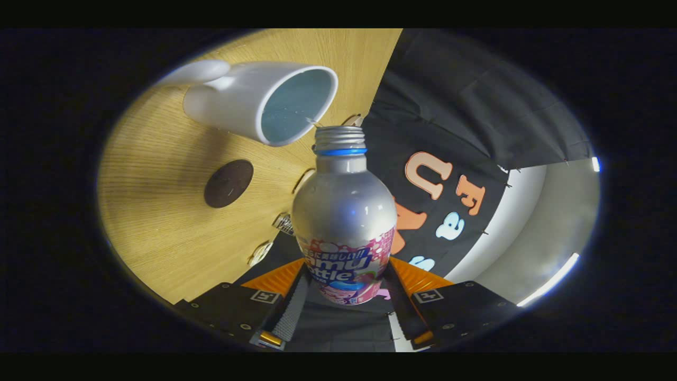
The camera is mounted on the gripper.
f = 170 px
Tell me: the spot at <221, 188> or the spot at <299, 112>, which is nearer the camera? Answer in JSON.
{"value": "spot at <299, 112>"}
How far from the camera would you say the spot at <396, 305> is? In m, please. Answer in JSON.
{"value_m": 0.090}
Give an estimate of the distance between the spot at <396, 305> and the spot at <299, 112>. In m, please. Answer in JSON.
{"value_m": 0.195}
The spot at <484, 203> is how far from the camera? In m, please. Answer in JSON.
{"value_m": 0.767}
From the spot at <454, 163>, how far is the spot at <419, 108>? In m, please. Answer in JSON.
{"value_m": 0.367}
What distance separates the spot at <221, 188> from the spot at <338, 156>? In m, please. Answer in JSON.
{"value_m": 0.212}
camera to the spot at <338, 156> longer than camera to the spot at <454, 163>? Answer in JSON.
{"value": false}
Estimate the distance from the camera to the spot at <419, 108>. In m, please. Answer in JSON.
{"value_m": 0.650}
